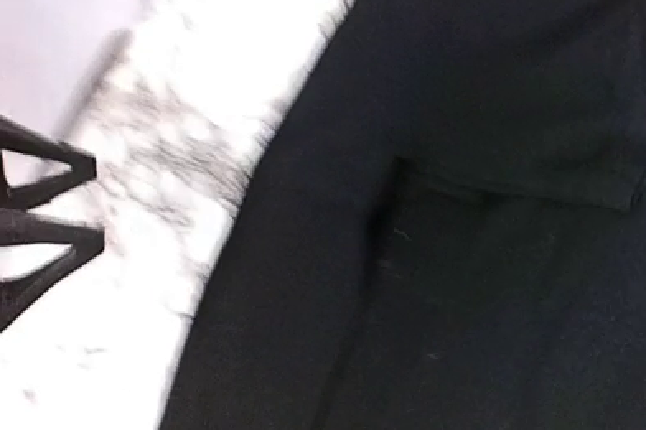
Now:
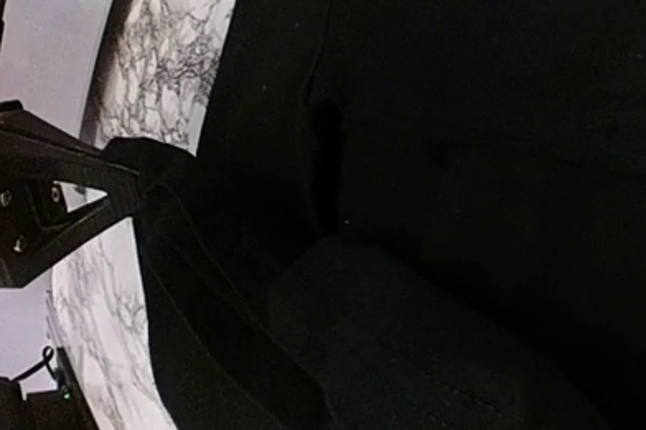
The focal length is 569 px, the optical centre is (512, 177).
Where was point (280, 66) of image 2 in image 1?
[324, 208]
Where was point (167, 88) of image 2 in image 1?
[169, 171]
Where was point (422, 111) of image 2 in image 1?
[450, 275]
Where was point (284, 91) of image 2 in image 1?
[326, 227]
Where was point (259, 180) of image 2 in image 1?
[291, 283]
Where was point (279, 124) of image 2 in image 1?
[318, 249]
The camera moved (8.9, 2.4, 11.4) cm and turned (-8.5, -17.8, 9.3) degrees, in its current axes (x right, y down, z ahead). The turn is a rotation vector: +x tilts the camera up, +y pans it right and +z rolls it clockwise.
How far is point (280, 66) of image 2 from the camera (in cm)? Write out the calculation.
Match in image 1: (324, 208)
Lens distortion: too large to triangulate
Depth by eye ~ 21.8 cm
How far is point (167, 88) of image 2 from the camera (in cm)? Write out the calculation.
Match in image 1: (169, 171)
Lens distortion: too large to triangulate
Depth by eye ~ 31.8 cm
